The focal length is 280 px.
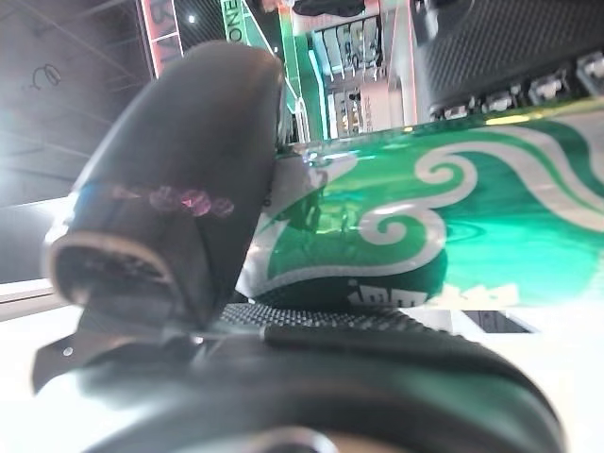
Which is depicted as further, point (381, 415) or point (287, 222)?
point (287, 222)

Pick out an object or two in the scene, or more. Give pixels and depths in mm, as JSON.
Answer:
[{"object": "can", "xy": [452, 237], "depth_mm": 72}]

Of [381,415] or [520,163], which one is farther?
[520,163]

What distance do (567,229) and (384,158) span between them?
0.047 m

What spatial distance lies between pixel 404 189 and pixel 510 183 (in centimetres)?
2.5

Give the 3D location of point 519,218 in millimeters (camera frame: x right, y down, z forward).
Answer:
(59, -2, 70)

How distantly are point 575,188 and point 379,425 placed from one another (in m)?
0.071

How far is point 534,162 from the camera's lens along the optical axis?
0.223 feet

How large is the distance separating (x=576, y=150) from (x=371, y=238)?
0.051m

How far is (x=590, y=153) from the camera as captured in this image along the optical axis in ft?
0.214

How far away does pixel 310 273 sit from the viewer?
7.6 cm

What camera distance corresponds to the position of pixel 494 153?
0.070 m

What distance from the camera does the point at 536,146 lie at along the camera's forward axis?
6.8 centimetres

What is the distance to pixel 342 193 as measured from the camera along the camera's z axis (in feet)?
0.245

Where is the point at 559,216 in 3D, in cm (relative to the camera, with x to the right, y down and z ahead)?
(6.8, -0.2, 6.8)

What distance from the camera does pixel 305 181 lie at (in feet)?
0.248

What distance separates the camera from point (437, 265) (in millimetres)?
73
